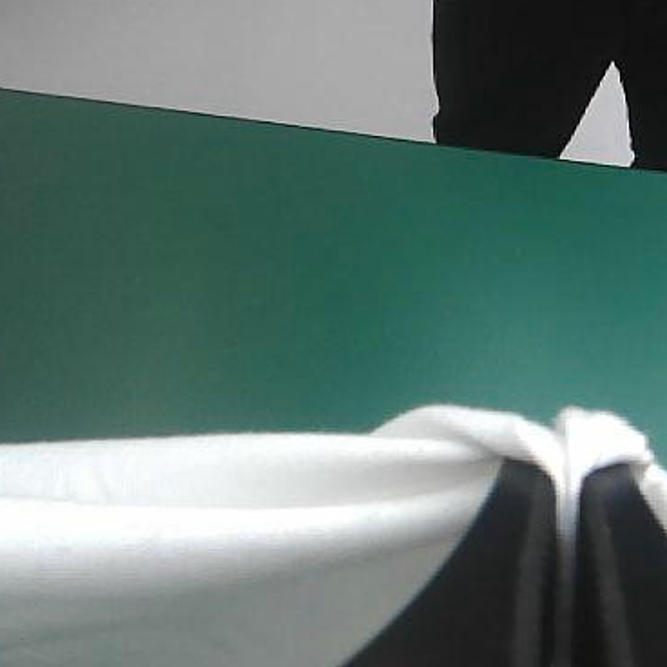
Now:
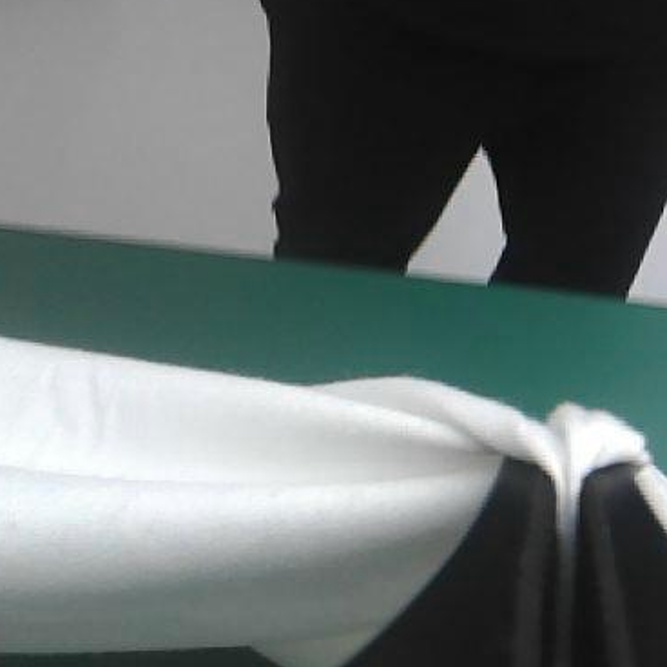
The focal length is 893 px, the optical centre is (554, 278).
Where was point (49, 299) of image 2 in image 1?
[283, 170]
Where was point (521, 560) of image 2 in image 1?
on the gripper
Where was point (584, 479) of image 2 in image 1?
on the gripper
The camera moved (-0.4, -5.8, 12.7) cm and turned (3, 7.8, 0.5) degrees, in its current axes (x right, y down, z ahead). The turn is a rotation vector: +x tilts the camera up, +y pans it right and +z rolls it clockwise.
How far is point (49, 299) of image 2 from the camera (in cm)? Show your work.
Match in image 1: (283, 170)
Lens distortion: too large to triangulate
Depth: about 52.9 cm
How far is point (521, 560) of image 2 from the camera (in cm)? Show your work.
Match in image 1: it moves with the camera, so can't triangulate
Depth: about 8.8 cm
